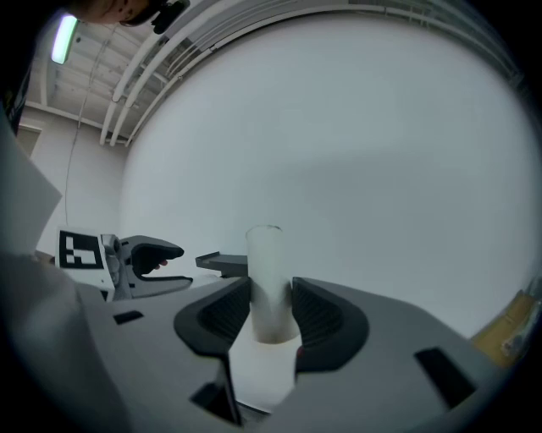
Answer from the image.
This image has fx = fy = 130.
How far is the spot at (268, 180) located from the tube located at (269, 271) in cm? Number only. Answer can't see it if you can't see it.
24.2

